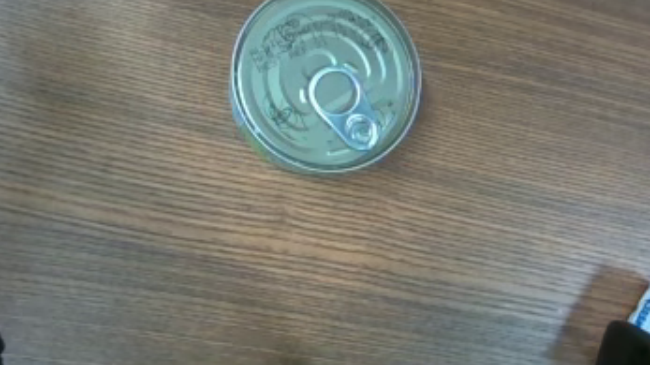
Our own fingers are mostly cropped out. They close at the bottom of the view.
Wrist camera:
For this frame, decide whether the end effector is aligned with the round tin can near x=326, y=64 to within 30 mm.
yes
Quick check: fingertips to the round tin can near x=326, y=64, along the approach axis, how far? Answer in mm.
Roughly 158 mm.
